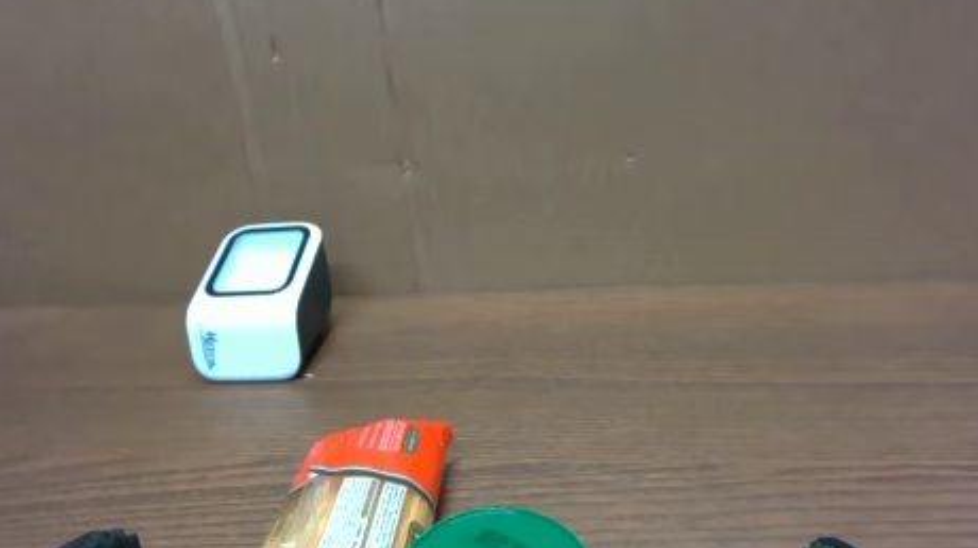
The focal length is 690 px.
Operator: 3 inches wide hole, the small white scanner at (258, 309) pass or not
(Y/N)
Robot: N
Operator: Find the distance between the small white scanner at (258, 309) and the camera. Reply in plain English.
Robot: Roughly 20.0 inches.
